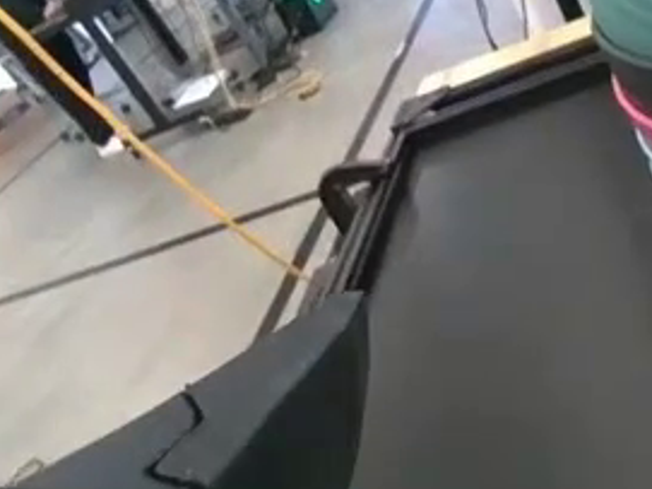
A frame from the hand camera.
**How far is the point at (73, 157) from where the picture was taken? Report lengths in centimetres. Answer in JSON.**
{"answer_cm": 583.2}

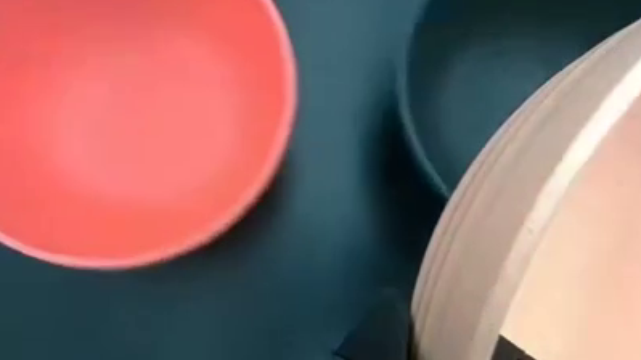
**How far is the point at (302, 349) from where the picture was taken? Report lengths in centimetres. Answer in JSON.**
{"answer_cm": 27.4}

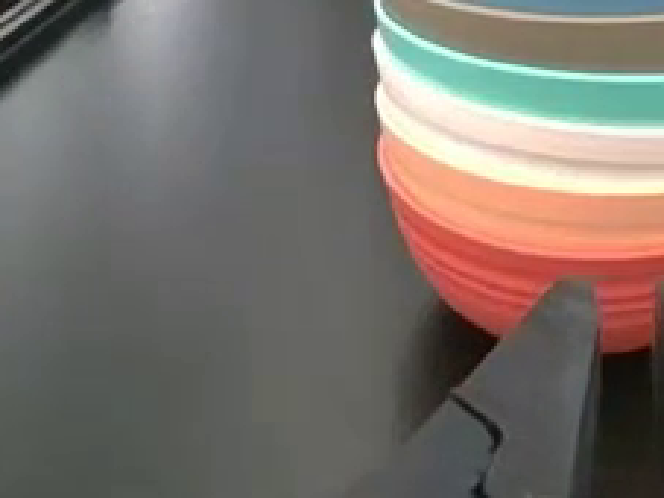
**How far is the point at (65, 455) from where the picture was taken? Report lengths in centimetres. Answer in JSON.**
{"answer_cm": 34.5}

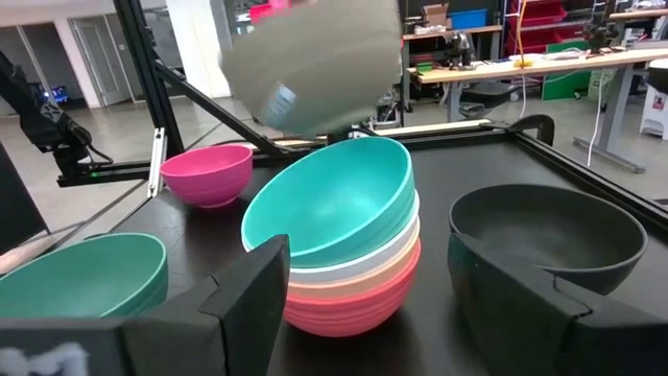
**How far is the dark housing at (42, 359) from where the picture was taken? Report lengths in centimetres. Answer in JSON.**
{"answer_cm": 3.6}

